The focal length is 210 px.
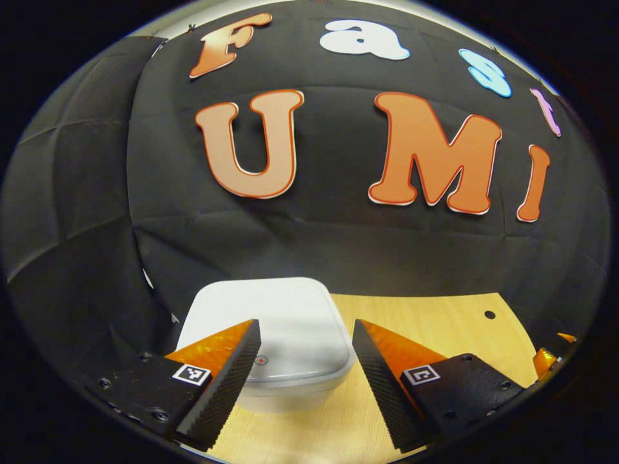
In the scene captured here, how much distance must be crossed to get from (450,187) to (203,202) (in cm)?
72.4

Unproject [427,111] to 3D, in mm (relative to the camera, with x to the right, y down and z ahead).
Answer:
(290, -333, 361)

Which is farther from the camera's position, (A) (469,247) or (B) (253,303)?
(A) (469,247)

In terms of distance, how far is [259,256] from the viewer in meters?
0.662

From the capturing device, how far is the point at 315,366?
19.3cm

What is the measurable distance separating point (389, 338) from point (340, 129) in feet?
1.565

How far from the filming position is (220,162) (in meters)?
0.517

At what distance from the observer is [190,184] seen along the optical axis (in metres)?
0.559

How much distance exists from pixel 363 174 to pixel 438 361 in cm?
47.6

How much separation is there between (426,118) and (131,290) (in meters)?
1.148

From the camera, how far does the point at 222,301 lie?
0.296 m

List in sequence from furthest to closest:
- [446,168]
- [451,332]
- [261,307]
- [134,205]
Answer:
[134,205] → [451,332] → [446,168] → [261,307]

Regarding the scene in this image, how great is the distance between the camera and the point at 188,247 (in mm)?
672

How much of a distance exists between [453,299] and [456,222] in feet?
1.326

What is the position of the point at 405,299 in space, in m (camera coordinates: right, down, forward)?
(0.363, 0.287, 0.682)

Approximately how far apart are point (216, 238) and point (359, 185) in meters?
0.491

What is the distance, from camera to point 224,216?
0.601m

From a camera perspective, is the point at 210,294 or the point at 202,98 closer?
the point at 210,294

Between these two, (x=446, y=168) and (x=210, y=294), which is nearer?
(x=210, y=294)

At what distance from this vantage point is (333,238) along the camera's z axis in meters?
0.581

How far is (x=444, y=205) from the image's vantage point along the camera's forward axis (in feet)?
1.566

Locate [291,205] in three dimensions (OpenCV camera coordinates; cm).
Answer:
(-4.7, -8.0, 54.8)

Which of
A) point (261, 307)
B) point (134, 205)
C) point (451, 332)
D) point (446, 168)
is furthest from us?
point (134, 205)
